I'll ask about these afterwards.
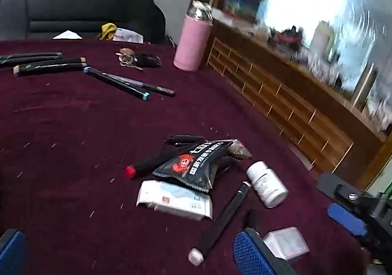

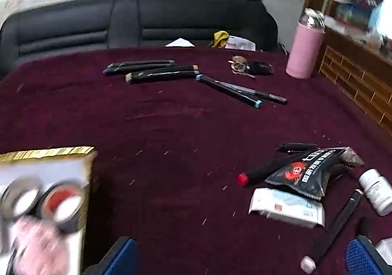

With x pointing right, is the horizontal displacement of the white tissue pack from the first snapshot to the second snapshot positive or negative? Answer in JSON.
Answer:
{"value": "positive"}
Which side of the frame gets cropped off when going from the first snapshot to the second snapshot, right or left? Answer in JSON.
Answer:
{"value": "right"}
